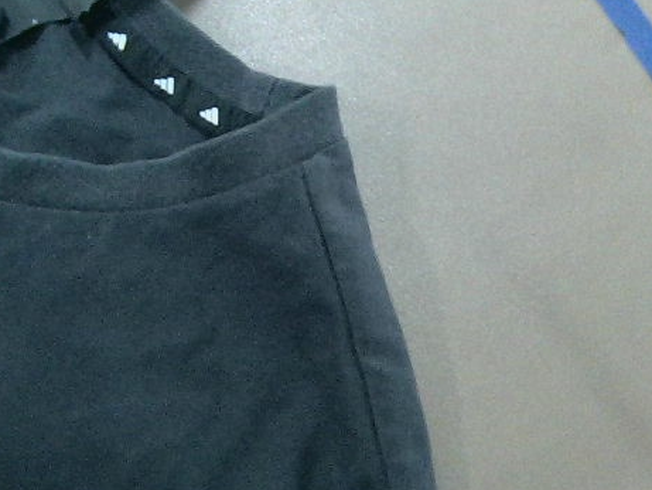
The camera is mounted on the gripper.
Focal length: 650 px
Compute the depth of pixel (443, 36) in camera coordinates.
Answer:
201 millimetres
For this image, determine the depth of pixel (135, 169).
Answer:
184 millimetres
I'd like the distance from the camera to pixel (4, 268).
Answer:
175 millimetres
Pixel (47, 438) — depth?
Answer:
162 millimetres
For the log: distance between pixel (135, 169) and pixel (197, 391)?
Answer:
65 millimetres
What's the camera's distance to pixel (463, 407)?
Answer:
167 millimetres
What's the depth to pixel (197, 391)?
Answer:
166 millimetres
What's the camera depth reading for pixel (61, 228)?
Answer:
178 millimetres
